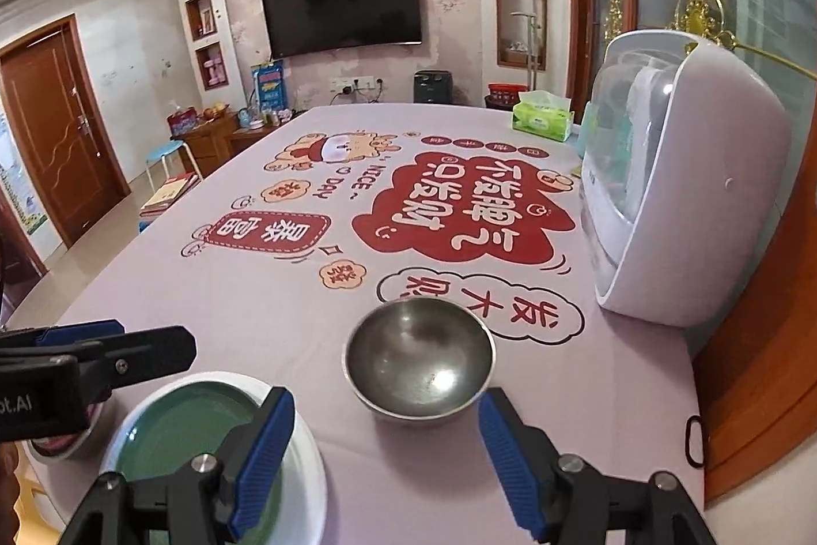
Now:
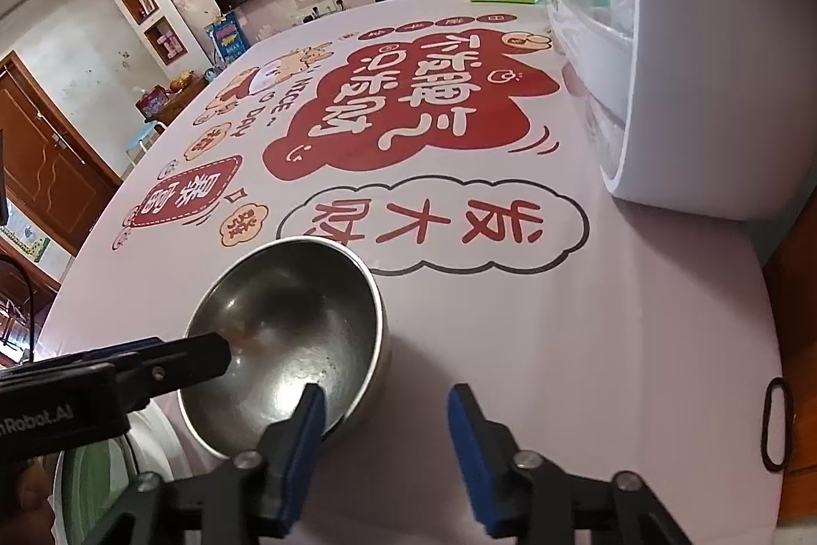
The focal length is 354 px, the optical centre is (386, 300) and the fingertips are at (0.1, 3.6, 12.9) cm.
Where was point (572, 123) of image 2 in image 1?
[581, 255]
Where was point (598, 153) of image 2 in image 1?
[595, 278]
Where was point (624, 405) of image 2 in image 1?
[601, 422]
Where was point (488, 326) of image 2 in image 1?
[525, 371]
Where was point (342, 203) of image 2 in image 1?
[428, 280]
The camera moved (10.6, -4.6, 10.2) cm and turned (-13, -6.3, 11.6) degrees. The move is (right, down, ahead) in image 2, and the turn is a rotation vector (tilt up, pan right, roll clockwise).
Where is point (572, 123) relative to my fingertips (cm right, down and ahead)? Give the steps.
In image 1: (581, 255)
Lens distortion: significant, but it mostly cancels in the depth
Without the rotation = (581, 255) rotated by (13, 6.3, -11.6) degrees = (628, 114)
Disparity in x = 628 - 572 = 56 px
Pixels from centre = 628 - 386 = 242 px
Depth = (focal length * move right - pixels from centre * move ahead) / disparity = (354 * 10.6 - 242 * 10.2) / 56 = (3752.4 - 2468.4) / 56 = 1284 / 56 = 22.9 cm
Right of the camera ~ 14.9 cm
Down from the camera ~ -14.3 cm
Offset = (right, down, depth) - fingertips = (14.9, -14.3, 22.9) - (0.1, 3.6, 12.9) = (14.8, -17.9, 10.0) cm
Is that point where the fingertips would close? no
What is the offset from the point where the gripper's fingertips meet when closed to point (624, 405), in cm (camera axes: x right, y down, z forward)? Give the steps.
In image 1: (601, 422)
Lens distortion: significant, but it mostly cancels in the depth
Without the rotation = (601, 422) rotated by (13, 6.3, -11.6) degrees = (662, 293)
Disparity in y = 293 - 405 = -112 px
Pixels from centre = 293 - 300 = -7 px
Depth = (focal length * move down - pixels from centre * move ahead) / disparity = (354 * (-4.6) - (-7) * 10.2) / (-112) = (-1628.4 - (-71.4)) / (-112) = -1557 / (-112) = 13.9 cm
Right of the camera ~ 11.6 cm
Down from the camera ~ 5.1 cm
Offset = (right, down, depth) - fingertips = (11.6, 5.1, 13.9) - (0.1, 3.6, 12.9) = (11.5, 1.5, 1.0) cm
Is that point where the fingertips would close? no
